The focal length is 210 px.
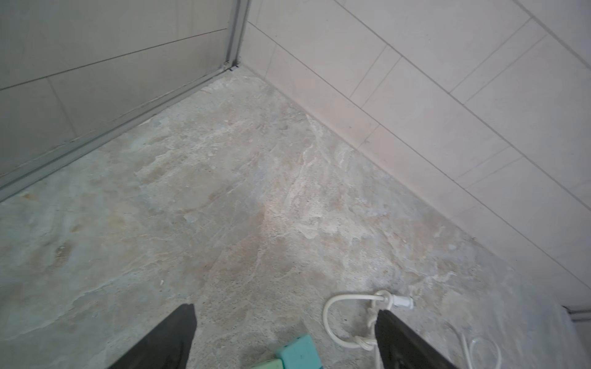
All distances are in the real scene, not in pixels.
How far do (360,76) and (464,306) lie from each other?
506 millimetres

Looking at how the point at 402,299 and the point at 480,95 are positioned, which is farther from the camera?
the point at 480,95

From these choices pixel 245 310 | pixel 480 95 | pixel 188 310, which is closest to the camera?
pixel 188 310

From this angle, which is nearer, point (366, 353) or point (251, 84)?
point (366, 353)

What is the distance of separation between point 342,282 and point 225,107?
36.9 cm

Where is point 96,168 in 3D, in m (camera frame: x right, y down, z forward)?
(-0.234, -0.033, 0.256)

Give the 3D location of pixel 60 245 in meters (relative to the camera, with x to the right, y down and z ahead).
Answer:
(-0.227, 0.046, 0.207)

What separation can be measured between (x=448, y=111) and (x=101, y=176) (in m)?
0.628

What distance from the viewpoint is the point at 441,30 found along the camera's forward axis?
37.6 centimetres

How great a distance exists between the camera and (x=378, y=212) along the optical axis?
1.475 feet

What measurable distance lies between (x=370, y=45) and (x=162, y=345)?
21.24 inches

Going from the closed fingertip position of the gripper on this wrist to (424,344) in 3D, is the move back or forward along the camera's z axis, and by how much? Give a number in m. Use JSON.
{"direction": "back", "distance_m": 0.024}

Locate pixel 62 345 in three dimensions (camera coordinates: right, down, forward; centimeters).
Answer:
(-19.2, 11.9, 17.5)

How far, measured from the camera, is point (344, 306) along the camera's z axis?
0.305m

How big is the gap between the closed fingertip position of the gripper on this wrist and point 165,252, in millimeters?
205

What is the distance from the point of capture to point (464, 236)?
556 mm

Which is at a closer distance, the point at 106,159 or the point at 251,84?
the point at 106,159

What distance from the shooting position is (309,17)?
0.438 m

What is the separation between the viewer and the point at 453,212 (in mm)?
581

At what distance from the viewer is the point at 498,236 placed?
574 mm

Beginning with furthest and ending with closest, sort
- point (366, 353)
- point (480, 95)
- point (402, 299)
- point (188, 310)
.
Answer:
point (480, 95) → point (402, 299) → point (366, 353) → point (188, 310)

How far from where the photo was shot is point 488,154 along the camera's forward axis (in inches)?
18.30

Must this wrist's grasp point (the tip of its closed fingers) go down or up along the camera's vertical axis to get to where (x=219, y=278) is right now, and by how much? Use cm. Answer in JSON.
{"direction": "down", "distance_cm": 4.4}

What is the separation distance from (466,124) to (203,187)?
0.552 metres

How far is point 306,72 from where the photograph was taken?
50.6 cm

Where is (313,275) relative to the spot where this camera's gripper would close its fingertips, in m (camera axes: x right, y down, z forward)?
(0.043, 0.060, 0.214)

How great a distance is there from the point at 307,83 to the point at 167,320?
55.0 cm
